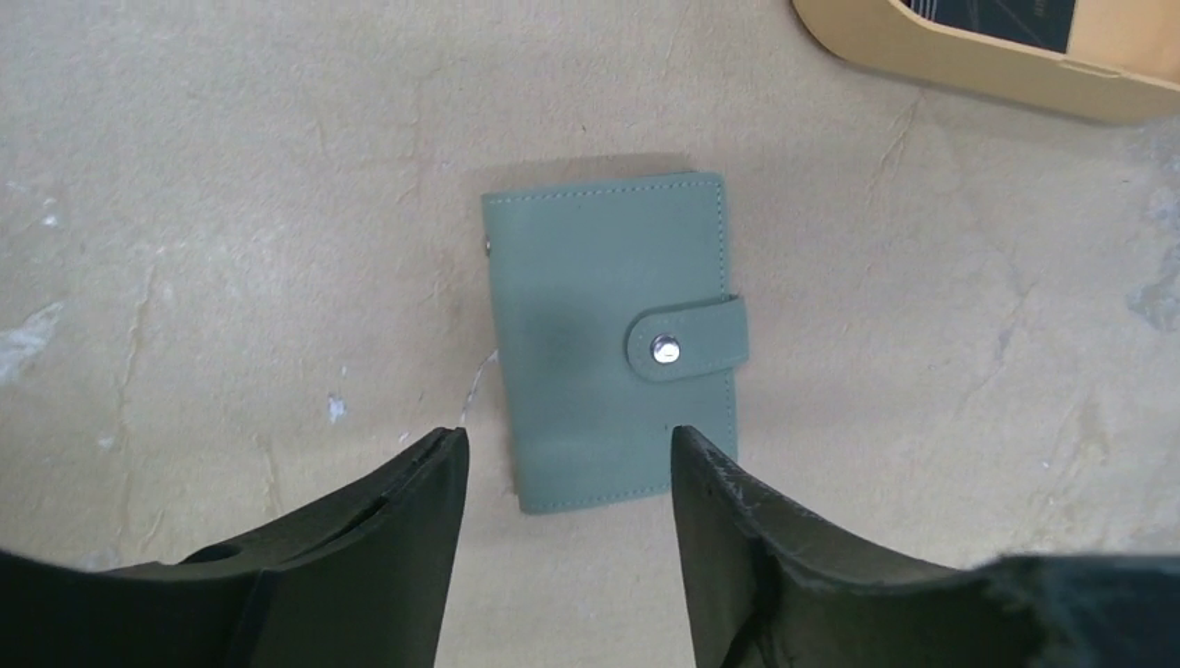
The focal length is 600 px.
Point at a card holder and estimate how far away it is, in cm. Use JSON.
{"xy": [617, 309], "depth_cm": 18.9}
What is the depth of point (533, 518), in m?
0.210
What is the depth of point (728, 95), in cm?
20.3
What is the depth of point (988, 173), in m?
0.232
